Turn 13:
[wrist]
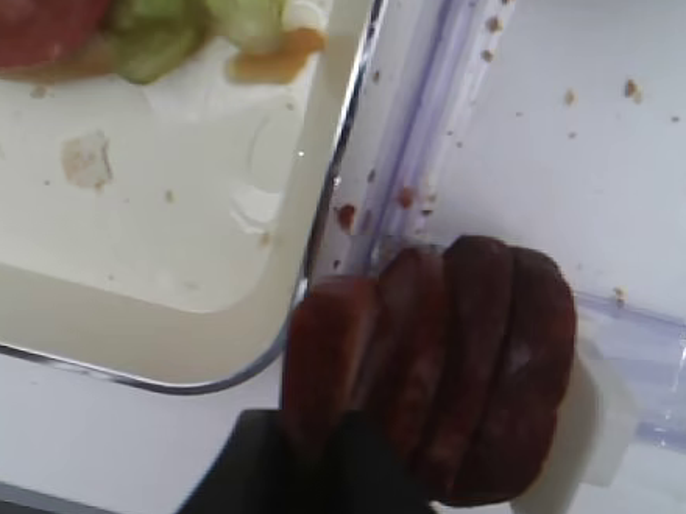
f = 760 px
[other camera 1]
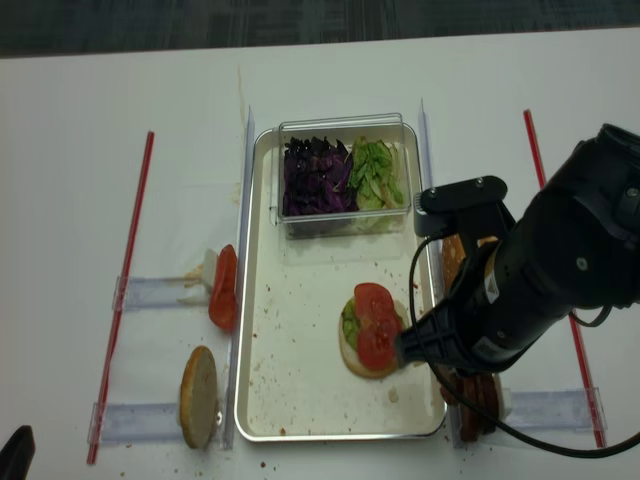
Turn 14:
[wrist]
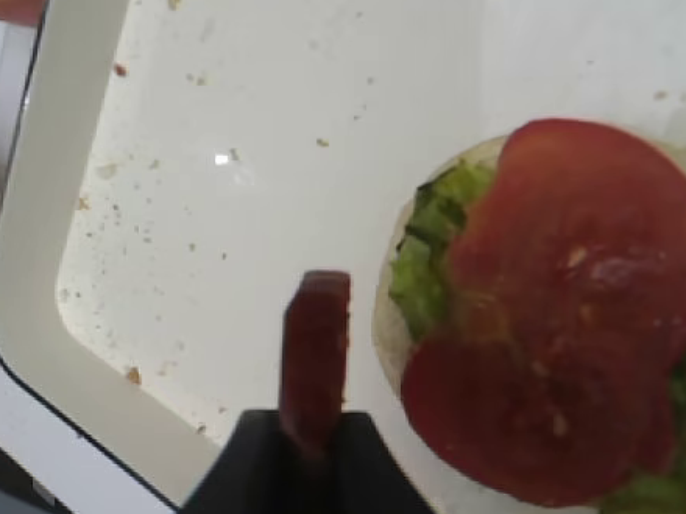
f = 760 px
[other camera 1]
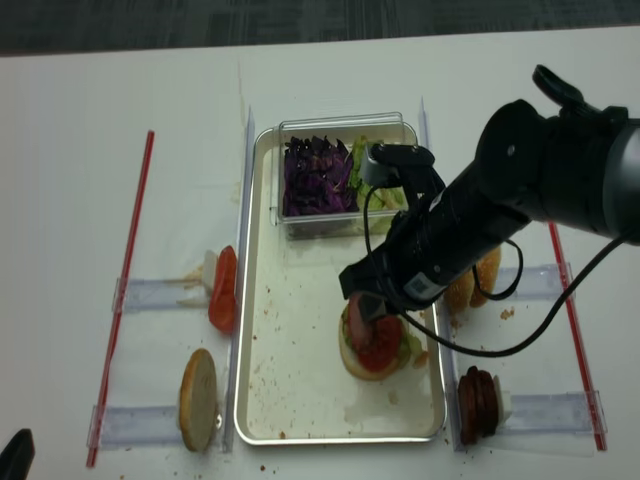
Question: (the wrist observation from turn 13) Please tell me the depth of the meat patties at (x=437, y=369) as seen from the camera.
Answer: 13.5 centimetres

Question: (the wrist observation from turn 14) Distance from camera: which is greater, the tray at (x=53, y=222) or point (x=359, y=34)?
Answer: The tray at (x=53, y=222)

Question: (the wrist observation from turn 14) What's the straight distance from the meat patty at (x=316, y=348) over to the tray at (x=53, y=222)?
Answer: 19.0 centimetres

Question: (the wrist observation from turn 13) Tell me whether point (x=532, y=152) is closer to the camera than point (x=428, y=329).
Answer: No

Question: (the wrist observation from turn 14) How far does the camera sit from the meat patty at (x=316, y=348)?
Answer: 10.1 centimetres

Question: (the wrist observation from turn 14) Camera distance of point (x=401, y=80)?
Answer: 20.2 centimetres

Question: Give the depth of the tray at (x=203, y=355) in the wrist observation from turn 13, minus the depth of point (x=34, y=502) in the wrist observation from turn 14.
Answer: -26.4 centimetres

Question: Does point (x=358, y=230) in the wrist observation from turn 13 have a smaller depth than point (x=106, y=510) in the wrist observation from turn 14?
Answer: Yes

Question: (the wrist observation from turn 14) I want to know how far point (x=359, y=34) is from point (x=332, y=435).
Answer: 13.1 centimetres

